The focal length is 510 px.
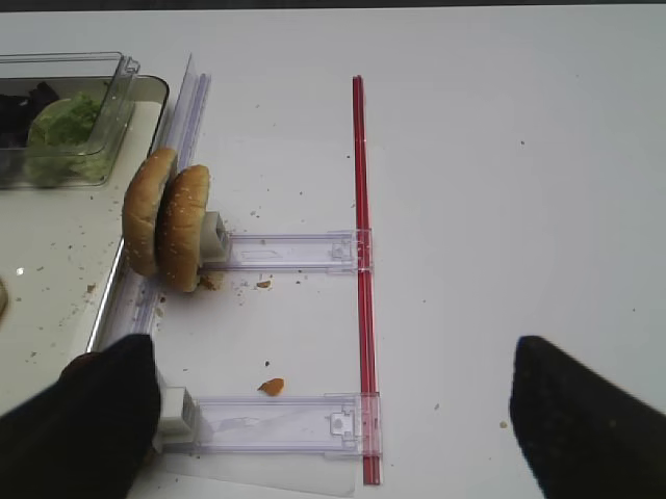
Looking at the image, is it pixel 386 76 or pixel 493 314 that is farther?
pixel 386 76

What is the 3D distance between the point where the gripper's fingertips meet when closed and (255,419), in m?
0.235

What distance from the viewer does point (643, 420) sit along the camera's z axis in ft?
0.266

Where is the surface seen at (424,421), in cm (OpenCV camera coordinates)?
(5.7, 12.1, 33.0)

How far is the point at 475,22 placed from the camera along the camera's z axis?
0.606 metres

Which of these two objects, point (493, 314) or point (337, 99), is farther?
point (337, 99)

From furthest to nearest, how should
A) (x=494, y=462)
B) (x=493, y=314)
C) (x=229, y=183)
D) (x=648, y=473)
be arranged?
1. (x=229, y=183)
2. (x=493, y=314)
3. (x=494, y=462)
4. (x=648, y=473)

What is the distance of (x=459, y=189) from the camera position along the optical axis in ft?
1.472

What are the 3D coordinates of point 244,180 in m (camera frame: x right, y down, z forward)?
(-0.083, -0.048, 0.459)

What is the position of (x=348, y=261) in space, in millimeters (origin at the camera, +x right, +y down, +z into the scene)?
(10, 22, 404)

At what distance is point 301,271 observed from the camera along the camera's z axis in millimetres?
399

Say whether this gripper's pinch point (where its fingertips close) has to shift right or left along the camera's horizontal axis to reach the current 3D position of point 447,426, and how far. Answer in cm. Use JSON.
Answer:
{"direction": "right", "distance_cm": 7.2}

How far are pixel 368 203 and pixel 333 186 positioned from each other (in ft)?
0.120

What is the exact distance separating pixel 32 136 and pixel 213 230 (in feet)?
0.728

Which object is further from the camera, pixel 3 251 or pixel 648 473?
pixel 3 251

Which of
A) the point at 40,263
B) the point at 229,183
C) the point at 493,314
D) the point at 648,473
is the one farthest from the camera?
the point at 229,183

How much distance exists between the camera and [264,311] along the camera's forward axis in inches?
14.90

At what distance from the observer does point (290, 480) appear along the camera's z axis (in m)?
0.310

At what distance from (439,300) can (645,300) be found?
0.152 metres

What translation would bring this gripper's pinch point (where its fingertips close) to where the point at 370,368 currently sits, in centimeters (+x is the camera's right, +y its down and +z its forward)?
(2.4, 6.0, 23.1)

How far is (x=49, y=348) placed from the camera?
0.361 m

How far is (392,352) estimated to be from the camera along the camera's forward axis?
358 mm

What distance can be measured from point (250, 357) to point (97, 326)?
107 mm

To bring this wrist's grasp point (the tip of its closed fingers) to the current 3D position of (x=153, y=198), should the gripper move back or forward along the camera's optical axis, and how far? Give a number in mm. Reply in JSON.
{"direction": "forward", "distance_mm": 202}

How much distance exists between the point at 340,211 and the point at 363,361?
13.6 centimetres

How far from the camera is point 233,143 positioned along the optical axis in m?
0.487

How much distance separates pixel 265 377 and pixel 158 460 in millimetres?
81
